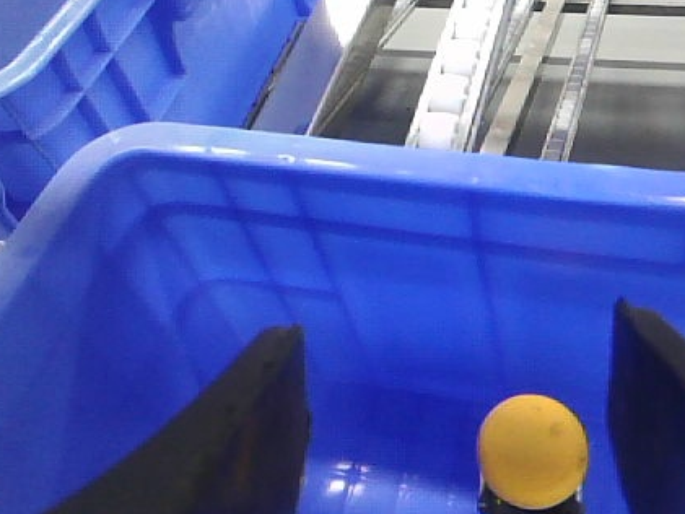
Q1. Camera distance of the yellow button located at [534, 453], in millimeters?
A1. about 268 mm

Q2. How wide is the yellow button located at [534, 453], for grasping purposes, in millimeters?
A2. about 37 mm

